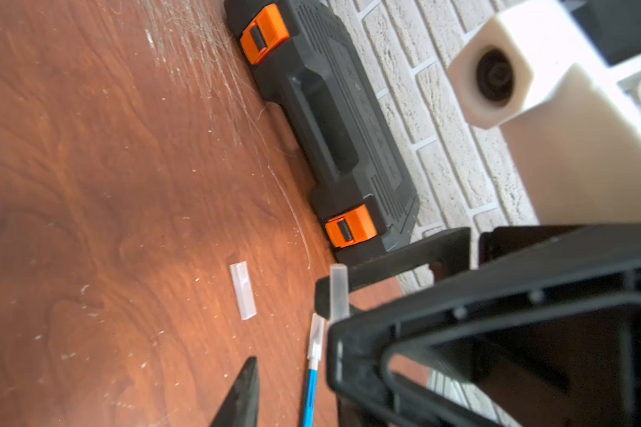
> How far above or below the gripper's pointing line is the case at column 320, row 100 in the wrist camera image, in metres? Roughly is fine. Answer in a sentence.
In the gripper frame, the vertical correction needed to align with the case at column 320, row 100 is 0.05 m up.
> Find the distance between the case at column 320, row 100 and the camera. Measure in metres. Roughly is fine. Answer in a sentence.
The camera is separated from the case at column 320, row 100 by 0.31 m.
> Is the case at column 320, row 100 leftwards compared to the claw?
No.
